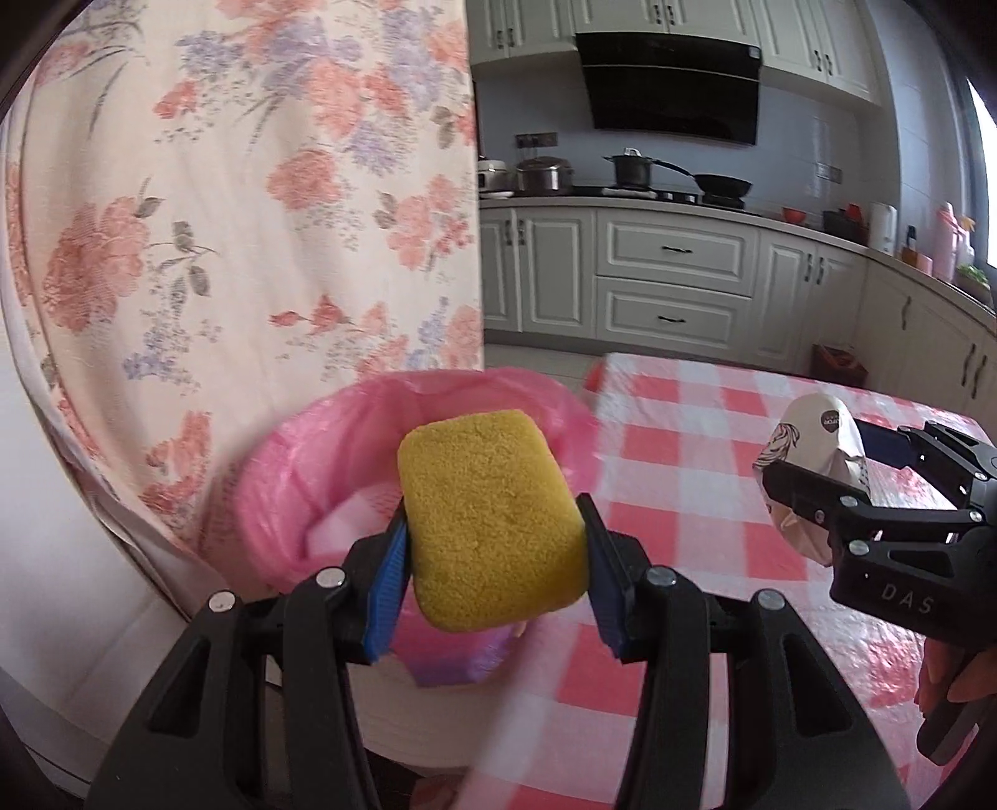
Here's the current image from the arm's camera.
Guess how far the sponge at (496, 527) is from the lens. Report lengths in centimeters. 10.0 centimeters
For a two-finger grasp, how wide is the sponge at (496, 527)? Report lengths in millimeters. 47 millimeters
